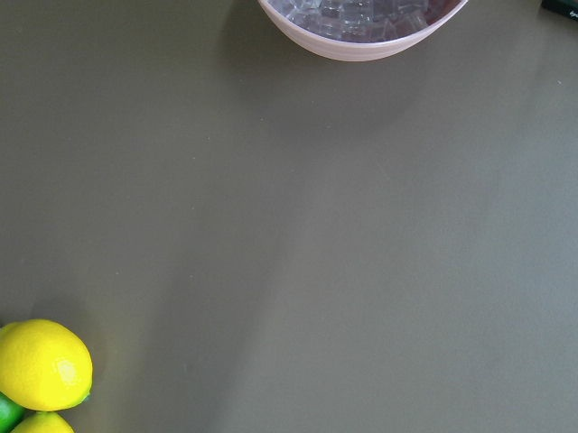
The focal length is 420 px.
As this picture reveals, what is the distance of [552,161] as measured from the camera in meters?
0.390

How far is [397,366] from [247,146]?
24.7cm

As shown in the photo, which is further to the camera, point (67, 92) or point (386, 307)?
point (67, 92)

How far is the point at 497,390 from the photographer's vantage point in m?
0.375

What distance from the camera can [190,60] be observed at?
409 mm

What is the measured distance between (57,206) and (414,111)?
0.354 meters

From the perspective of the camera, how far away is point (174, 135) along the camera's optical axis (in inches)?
15.90

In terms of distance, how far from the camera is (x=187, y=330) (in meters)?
0.389

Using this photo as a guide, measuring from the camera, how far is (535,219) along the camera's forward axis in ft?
1.267

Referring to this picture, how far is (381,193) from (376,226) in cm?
3.2

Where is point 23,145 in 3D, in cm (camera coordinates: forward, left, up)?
(40.8, 26.2, 6.8)

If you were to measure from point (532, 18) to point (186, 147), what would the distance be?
14.04 inches

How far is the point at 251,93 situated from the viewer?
15.93 inches

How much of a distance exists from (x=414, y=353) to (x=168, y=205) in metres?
0.267

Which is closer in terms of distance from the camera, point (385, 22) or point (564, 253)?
point (385, 22)

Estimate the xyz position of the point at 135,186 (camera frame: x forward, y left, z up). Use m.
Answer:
(0.401, 0.148, 0.028)

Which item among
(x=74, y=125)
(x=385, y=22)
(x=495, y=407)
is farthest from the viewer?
(x=74, y=125)

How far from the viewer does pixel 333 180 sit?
0.396m

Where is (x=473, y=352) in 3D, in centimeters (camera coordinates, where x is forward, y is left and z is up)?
(37.9, -16.6, -12.5)

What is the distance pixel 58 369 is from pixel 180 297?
11.2cm

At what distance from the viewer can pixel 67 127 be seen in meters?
0.408

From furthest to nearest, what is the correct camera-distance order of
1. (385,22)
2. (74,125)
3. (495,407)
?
1. (74,125)
2. (495,407)
3. (385,22)
